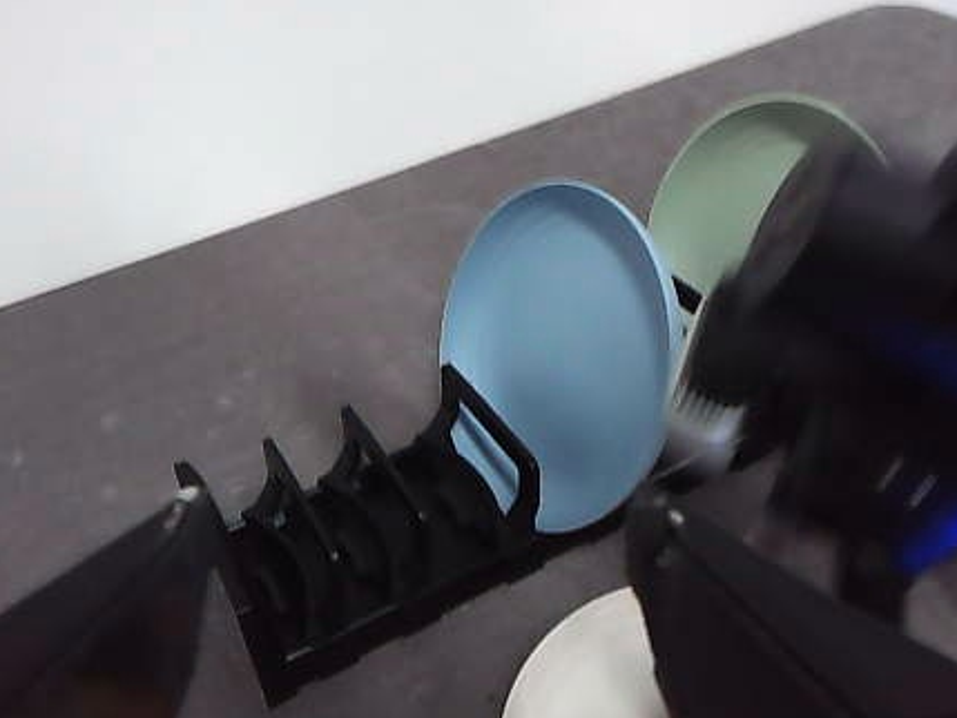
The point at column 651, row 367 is twelve centimetres above the work surface.
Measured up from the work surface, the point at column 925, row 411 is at twenty-five centimetres.
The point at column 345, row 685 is zero centimetres above the work surface.
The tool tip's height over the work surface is thirty-eight centimetres.
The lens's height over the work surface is forty-eight centimetres.
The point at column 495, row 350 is seven centimetres above the work surface.
